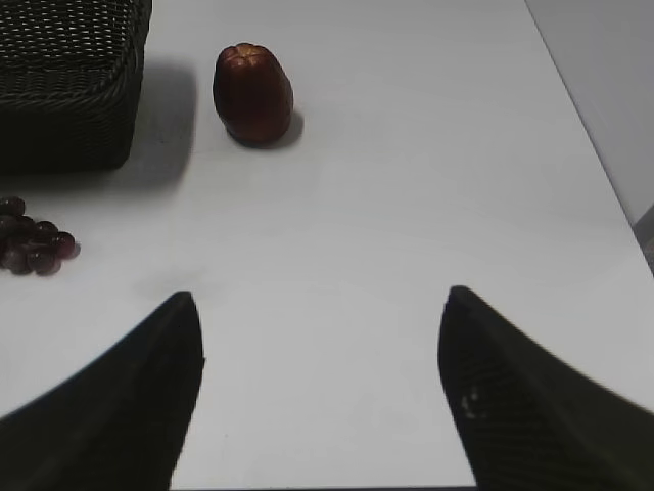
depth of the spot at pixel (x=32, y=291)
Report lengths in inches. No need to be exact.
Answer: 14 in.
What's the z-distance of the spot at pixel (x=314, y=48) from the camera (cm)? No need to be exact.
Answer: 50 cm.
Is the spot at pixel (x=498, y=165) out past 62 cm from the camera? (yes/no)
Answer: No.
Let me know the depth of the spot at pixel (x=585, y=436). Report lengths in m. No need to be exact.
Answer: 0.06 m.
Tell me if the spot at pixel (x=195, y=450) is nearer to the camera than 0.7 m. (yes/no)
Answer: Yes.
